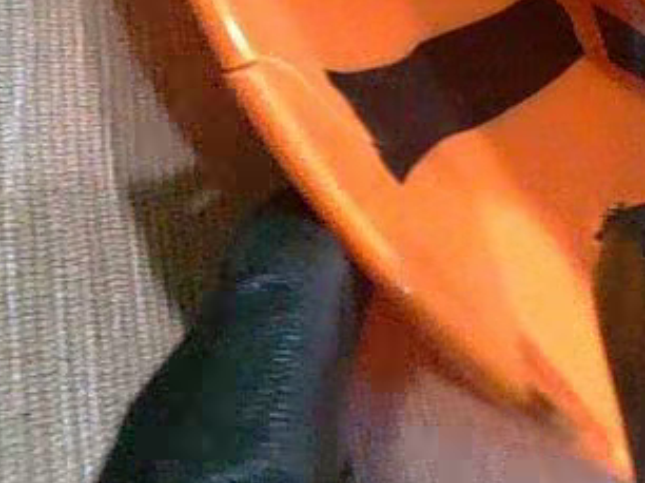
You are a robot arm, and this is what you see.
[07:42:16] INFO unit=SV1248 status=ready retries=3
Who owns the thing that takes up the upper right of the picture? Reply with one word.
Unknown
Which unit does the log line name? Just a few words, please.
Unit SV1248
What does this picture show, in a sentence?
It's a blurry close-up of a shiny orange object with black markings, next to a dark, rounded object over a pale, ribbed surface.
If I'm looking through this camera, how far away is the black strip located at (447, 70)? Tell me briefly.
About 13.8 cm.
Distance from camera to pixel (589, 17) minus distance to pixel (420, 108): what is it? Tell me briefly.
Depth difference is 4.6 cm.
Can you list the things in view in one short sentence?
There is an orange object with black patches, a dark rounded object and a ribbed, light-coloured surface.
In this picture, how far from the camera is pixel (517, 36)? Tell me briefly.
15.6 cm or so.
